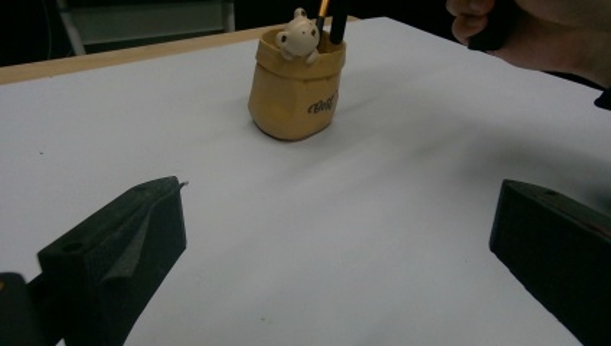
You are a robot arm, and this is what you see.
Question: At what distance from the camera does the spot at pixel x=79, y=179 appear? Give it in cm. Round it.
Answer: The depth is 22 cm.

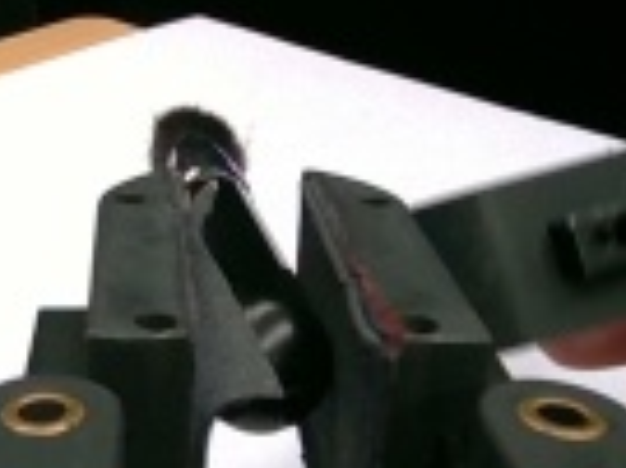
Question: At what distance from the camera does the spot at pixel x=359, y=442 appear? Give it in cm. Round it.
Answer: The depth is 8 cm.

